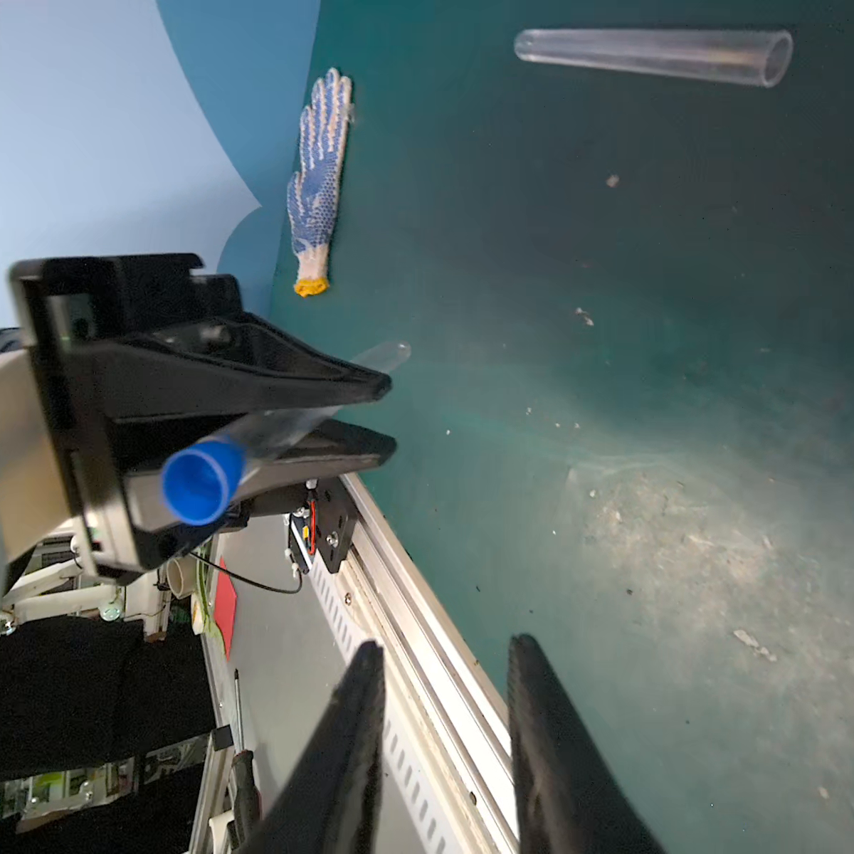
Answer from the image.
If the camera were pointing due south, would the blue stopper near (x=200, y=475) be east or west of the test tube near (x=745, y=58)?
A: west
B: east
B: east
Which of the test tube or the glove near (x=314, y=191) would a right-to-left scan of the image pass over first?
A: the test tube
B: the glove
A: the test tube
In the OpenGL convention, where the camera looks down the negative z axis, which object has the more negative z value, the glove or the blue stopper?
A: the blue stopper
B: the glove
B: the glove
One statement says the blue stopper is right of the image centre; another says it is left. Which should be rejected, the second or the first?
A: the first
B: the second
A: the first
